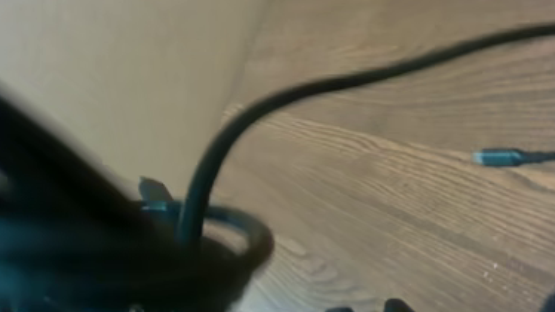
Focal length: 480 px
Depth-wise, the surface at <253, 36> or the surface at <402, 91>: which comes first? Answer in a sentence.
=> Of the surface at <253, 36> and the surface at <402, 91>, nearest the camera position is the surface at <402, 91>.
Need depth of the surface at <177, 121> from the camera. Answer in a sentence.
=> The surface at <177, 121> has a depth from the camera of 97.2 cm.
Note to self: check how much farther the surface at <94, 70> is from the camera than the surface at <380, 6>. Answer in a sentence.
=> How much farther the surface at <94, 70> is than the surface at <380, 6> from the camera: 22.3 cm.
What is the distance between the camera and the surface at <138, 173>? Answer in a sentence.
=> In camera coordinates, the surface at <138, 173> has a depth of 95.4 cm.
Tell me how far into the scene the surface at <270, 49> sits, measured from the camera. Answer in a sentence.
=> The distance between the camera and the surface at <270, 49> comes out to 92.4 cm.
